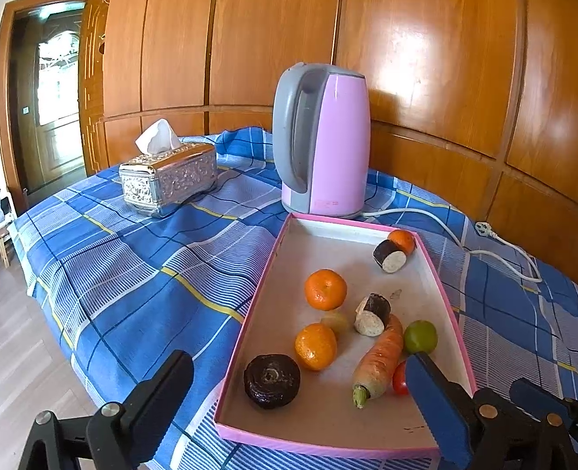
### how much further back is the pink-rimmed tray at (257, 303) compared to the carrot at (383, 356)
Close to 5.8 centimeters.

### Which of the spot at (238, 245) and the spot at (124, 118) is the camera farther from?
The spot at (124, 118) lies farther out.

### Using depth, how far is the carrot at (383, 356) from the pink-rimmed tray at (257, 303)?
I get 11.8 centimeters.

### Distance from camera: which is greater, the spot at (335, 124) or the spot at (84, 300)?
Looks like the spot at (335, 124).

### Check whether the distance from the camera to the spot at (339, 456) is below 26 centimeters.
yes

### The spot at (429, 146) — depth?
Roughly 48.6 centimeters.

